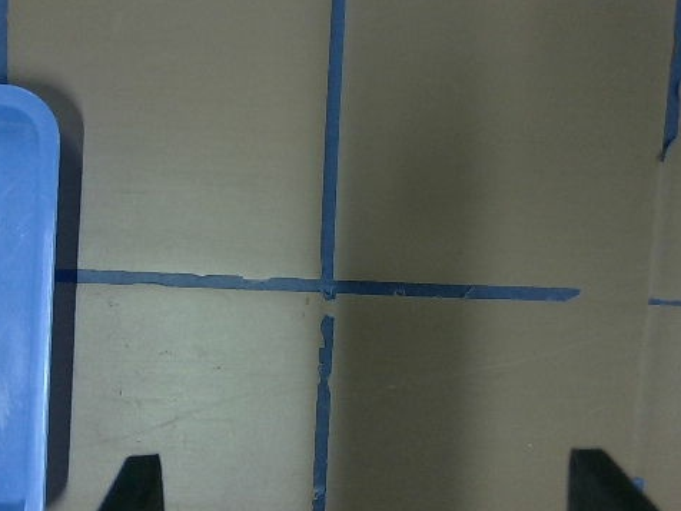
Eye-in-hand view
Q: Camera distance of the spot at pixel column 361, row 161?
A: 0.481 m
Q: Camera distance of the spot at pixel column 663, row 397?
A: 0.515 m
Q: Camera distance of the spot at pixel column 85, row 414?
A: 0.495 m
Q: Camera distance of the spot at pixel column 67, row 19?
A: 0.459 m
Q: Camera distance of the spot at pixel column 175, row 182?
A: 0.477 m
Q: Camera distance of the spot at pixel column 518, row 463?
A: 0.516 m
